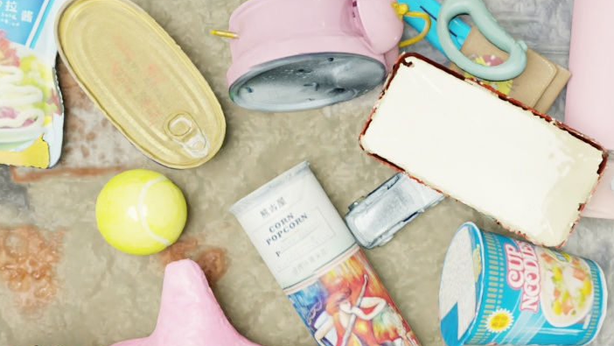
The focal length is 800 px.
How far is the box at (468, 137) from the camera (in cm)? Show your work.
Edges: (379, 96), (587, 200)
Real span ≈ 17.0 cm
Apparent span = √((587 - 379)² + (200 - 96)²) = 233 px
Distance from the camera = focal length × real span / apparent span = 800 × 17.0 / 233 = 58.4 cm
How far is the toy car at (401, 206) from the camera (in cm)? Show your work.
Edges: (358, 242), (430, 187)
Real span ≈ 7.3 cm
Apparent span = √((430 - 358)² + (242 - 187)²) = 91 px
Distance from the camera = focal length × real span / apparent span = 800 × 7.3 / 91 = 64.2 cm
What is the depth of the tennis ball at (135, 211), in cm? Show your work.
Edges: (95, 211), (187, 211)
Real span ≈ 7.0 cm
Apparent span = 187 - 95 = 92 px
Distance from the camera = focal length × real span / apparent span = 800 × 7.0 / 92 = 60.9 cm
